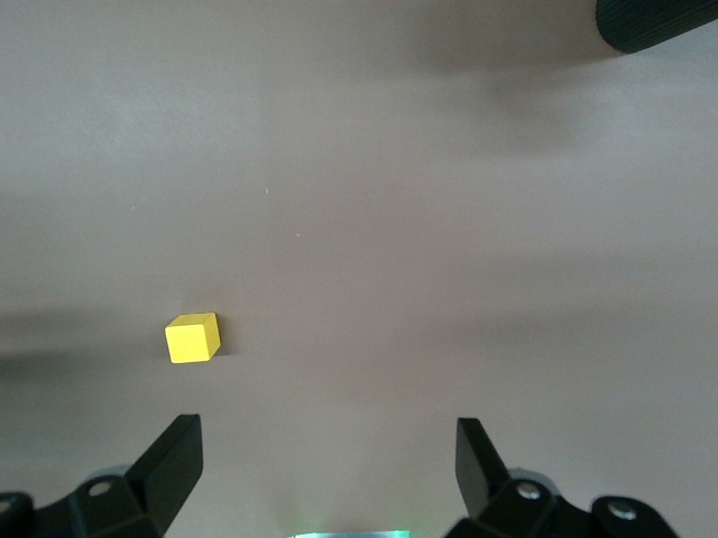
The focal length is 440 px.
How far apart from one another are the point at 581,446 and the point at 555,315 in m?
0.212

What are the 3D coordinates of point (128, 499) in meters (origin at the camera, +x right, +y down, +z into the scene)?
(-0.060, 0.059, 0.110)

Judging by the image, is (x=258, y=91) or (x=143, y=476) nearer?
(x=143, y=476)

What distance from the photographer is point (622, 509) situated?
0.312 feet

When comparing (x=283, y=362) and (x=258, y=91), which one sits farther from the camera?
(x=283, y=362)

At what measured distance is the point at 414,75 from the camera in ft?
1.713

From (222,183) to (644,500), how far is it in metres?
0.771

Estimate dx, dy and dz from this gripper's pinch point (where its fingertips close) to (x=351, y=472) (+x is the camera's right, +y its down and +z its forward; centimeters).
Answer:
(-0.4, 24.0, 47.7)

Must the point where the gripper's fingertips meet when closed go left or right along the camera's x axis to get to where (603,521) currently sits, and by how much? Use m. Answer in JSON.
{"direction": "right", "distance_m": 0.063}

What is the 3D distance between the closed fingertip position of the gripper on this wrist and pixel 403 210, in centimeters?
42.2

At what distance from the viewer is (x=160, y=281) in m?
0.575

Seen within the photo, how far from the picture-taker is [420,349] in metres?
0.599

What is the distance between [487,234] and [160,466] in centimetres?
50.8

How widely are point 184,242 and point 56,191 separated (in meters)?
0.171

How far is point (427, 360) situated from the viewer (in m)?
0.603

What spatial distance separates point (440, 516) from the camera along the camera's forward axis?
2.163 ft

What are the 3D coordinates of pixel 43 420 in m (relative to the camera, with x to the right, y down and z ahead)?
(-0.458, 0.216, 0.618)

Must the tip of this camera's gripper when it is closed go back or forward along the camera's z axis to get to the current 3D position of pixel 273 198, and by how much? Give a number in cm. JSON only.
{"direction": "forward", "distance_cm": 38.9}

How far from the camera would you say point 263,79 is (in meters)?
0.521

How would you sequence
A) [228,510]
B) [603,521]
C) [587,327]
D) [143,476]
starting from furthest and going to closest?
[228,510] → [587,327] → [143,476] → [603,521]

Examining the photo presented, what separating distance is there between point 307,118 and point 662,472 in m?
0.722

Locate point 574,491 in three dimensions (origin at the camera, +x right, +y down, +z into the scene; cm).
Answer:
(32.3, 33.5, 65.2)

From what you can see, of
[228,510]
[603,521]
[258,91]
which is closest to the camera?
[603,521]

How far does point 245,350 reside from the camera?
598 mm

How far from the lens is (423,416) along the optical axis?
622 mm

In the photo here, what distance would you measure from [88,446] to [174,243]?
1.107 ft
